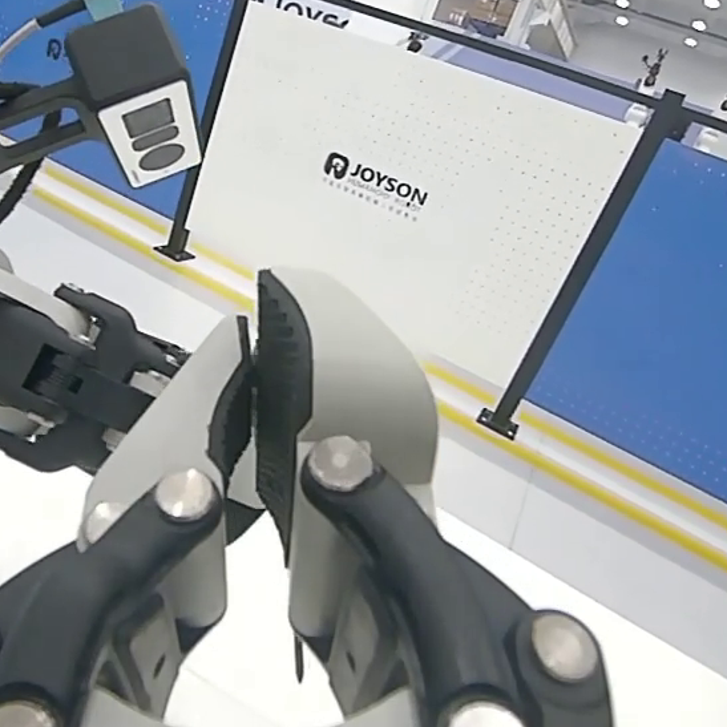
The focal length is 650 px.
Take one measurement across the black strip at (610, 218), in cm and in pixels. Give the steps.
Real span ≈ 108.7 cm
Opposite edges: (493, 431), (680, 94)
Span in pixels = sqrt((680 - 493)^2 + (431 - 94)^2) = 385 px
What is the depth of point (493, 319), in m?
1.962
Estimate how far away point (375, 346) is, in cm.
10.4
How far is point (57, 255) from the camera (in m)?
2.187
